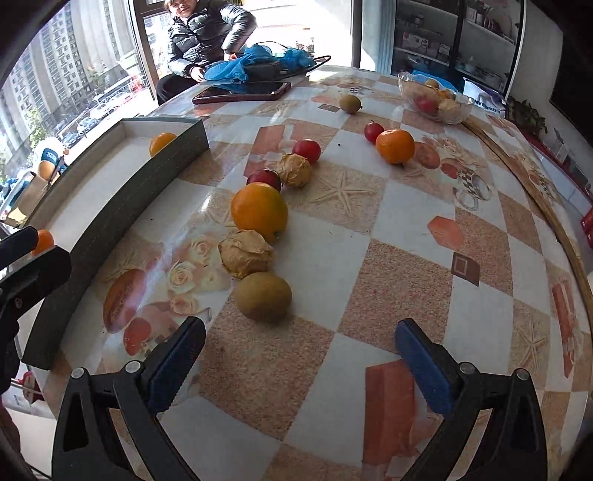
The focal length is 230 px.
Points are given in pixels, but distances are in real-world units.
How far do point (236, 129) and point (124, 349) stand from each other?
0.784 ft

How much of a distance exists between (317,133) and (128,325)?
23.6cm

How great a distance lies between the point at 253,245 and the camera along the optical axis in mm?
113

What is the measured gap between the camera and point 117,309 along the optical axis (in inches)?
4.72

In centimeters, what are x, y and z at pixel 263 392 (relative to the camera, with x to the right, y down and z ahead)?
(-1.8, 6.9, 9.8)

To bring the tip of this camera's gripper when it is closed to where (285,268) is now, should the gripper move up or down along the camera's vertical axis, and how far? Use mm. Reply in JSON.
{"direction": "up", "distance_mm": 27}

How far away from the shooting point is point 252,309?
0.340 feet

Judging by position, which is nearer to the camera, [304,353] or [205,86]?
[304,353]

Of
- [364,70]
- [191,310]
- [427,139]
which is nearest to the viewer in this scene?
[191,310]

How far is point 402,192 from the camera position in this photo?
0.17 meters

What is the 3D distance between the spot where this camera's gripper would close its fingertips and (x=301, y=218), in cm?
6.4

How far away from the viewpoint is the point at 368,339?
11.0 centimetres

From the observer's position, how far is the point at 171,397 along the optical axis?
0.07m

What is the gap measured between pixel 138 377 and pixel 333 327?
0.310 feet

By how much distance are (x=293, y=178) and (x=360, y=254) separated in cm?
7.0

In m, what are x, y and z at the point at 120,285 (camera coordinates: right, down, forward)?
(-0.131, 0.024, 0.130)

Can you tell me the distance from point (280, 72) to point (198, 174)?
0.948ft

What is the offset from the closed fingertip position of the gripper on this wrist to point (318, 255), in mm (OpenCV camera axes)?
(11, -35, 8)

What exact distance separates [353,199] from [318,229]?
0.125ft

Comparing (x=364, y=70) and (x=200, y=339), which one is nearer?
(x=200, y=339)

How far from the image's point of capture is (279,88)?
0.29 meters

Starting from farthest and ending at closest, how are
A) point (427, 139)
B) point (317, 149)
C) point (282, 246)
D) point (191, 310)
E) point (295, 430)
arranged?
1. point (427, 139)
2. point (317, 149)
3. point (282, 246)
4. point (191, 310)
5. point (295, 430)

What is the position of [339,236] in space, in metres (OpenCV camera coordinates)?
(0.026, -0.010, 0.144)

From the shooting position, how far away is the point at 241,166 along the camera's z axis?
0.19 meters

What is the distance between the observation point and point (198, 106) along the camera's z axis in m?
0.29

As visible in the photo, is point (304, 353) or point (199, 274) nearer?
point (304, 353)

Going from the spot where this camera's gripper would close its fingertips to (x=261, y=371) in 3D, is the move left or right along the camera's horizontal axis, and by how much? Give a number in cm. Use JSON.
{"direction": "left", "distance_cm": 2.0}
